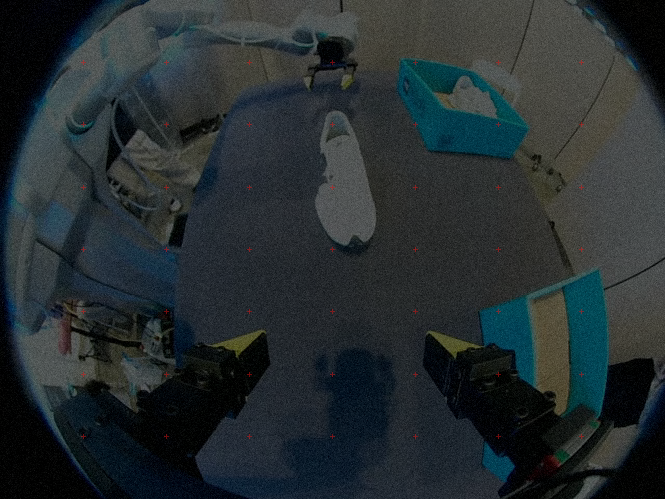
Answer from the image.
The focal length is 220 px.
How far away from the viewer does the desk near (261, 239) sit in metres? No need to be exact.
roughly 0.43 metres

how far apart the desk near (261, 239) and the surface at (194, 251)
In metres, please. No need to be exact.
roughly 0.18 metres

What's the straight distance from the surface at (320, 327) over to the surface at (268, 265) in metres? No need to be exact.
roughly 0.16 metres

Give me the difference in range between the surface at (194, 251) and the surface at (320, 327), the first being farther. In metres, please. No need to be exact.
roughly 0.06 metres

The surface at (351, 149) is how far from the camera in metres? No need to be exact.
roughly 0.37 metres

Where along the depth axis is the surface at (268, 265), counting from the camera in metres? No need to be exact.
roughly 0.40 metres

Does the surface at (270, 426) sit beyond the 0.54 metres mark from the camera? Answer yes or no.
no

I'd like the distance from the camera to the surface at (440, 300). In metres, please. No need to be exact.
roughly 0.37 metres

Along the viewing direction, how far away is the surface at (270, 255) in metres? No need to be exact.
roughly 0.41 metres

